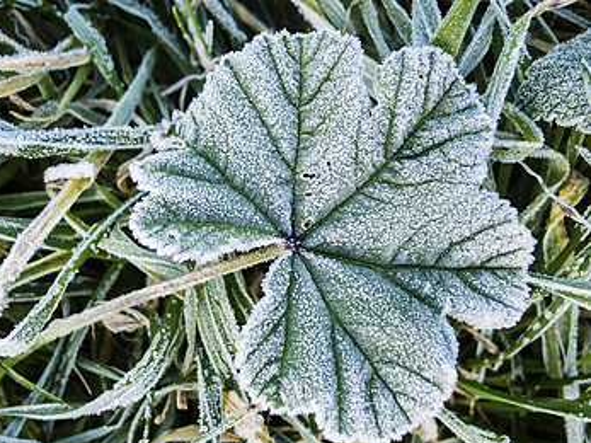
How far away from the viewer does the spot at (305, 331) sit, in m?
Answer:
I'd say 0.185 m.
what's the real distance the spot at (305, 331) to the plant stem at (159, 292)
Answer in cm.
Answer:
That's roughly 2.7 cm.
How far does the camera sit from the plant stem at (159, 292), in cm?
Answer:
The camera is 19.7 cm from the plant stem at (159, 292).
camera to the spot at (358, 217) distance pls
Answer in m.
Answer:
Looks like 0.189 m.
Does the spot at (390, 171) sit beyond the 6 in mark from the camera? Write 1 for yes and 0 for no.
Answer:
1
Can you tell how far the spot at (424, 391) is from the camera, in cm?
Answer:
18.2 cm from the camera.
